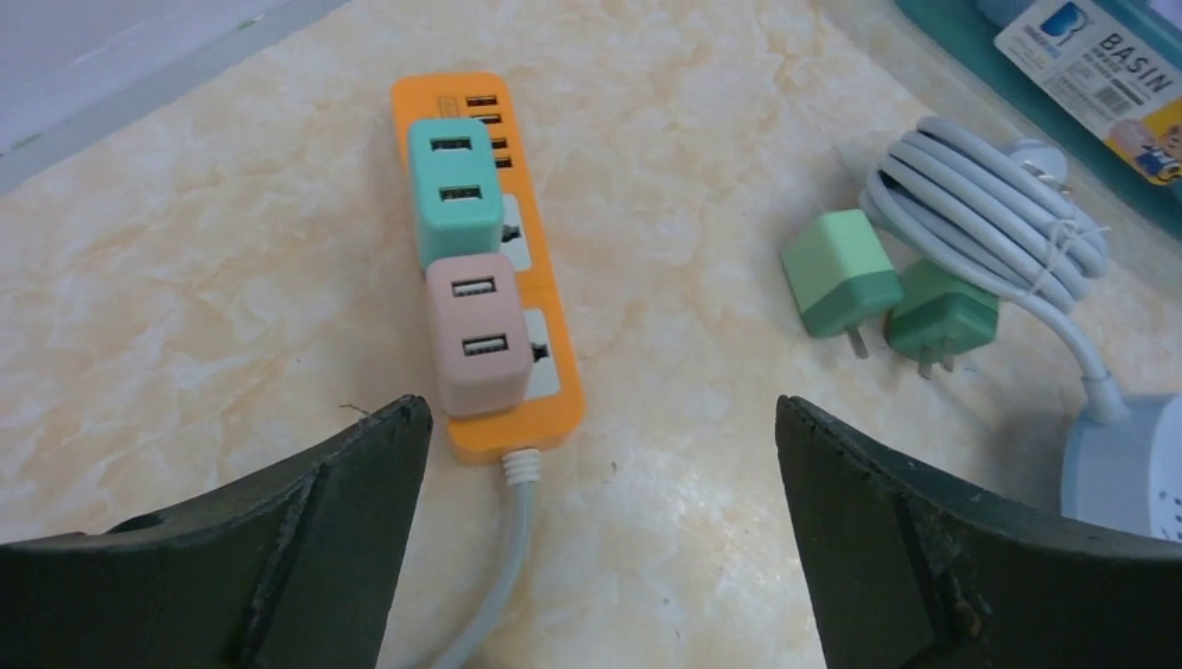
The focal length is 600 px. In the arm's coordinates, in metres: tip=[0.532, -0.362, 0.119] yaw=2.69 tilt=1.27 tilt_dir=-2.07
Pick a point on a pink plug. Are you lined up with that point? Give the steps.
Pink plug: pixel (478, 335)
Going straight down, the gripper lands at: (564, 477)
Gap right in the picture ≈ -0.032 m
Gap up in the picture ≈ 0.025 m
Picture right, in the arm's axes = (cos(yaw), sin(yaw)) = (cos(2.69), sin(2.69)) = (-0.900, 0.436)
Picture up, in the arm's axes = (-sin(yaw), cos(yaw)) = (-0.436, -0.900)
Move = gap right * picture right + gap up * picture up = -0.032 * (-0.900, 0.436) + 0.025 * (-0.436, -0.900) = (0.018, -0.036) m
New position = tip + move = (0.532, -0.362) + (0.018, -0.036) = (0.550, -0.398) m
Distance to move = sqrt(0.018^2 + (-0.036)^2) = 0.040 m
Lined up (within 0.02 m)? 0.040 >= 0.02, so no
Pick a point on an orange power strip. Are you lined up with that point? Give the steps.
Orange power strip: pixel (434, 101)
Going straight down, the gripper lands at: (564, 477)
Gap right in the picture ≈ -0.062 m
Gap up in the picture ≈ 0.142 m
Picture right, in the arm's axes = (cos(yaw), sin(yaw)) = (cos(2.69), sin(2.69)) = (-0.900, 0.436)
Picture up, in the arm's axes = (-sin(yaw), cos(yaw)) = (-0.436, -0.900)
Move = gap right * picture right + gap up * picture up = -0.062 * (-0.900, 0.436) + 0.142 * (-0.436, -0.900) = (-0.006, -0.155) m
New position = tip + move = (0.532, -0.362) + (-0.006, -0.155) = (0.526, -0.517) m
Distance to move = sqrt((-0.006)^2 + (-0.155)^2) = 0.155 m
Lined up (within 0.02 m)? 0.155 >= 0.02, so no
